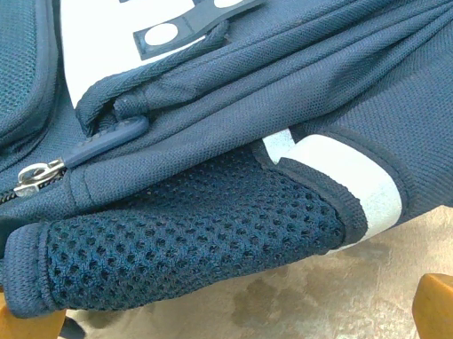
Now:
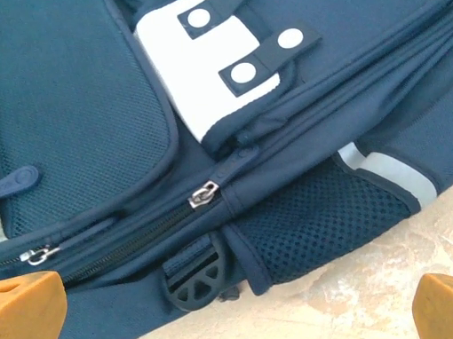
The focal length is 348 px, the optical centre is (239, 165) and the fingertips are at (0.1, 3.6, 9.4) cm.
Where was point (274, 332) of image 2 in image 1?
out of view
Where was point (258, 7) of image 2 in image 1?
out of view
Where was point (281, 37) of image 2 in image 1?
out of view
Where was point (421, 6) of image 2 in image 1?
out of view
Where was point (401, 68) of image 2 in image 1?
[373, 38]
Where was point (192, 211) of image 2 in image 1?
[13, 196]
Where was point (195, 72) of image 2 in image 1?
[106, 34]
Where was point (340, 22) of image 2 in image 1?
out of view
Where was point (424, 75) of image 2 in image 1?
[405, 54]
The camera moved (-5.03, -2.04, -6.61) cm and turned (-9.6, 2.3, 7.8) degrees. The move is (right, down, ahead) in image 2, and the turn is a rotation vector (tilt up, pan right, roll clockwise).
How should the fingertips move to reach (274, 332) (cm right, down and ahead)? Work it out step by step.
Match in image 1: out of view, so can't triangulate
Estimated depth ≈ 19.5 cm
Right of the camera ≈ 1.9 cm
Down from the camera ≈ 9.5 cm
Offset = (right, down, depth) - fingertips = (1.9, 9.5, 19.5) - (0.1, 3.6, 9.4) = (1.8, 5.9, 10.1) cm
Would closing now pinch that exact spot? no
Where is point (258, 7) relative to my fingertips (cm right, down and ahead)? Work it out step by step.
Match in image 1: out of view, so can't triangulate
Estimated depth ≈ 22.3 cm
Right of the camera = (x - centre x) · depth / focal length = (258 - 239) · 22.3 / 348 = 1.2 cm
Down from the camera = (y - centre y) · depth / focal length = (7 - 165) · 22.3 / 348 = -10.1 cm
Offset = (right, down, depth) - fingertips = (1.2, -10.1, 22.3) - (0.1, 3.6, 9.4) = (1.1, -13.7, 12.9) cm
Would closing now pinch that exact spot? no
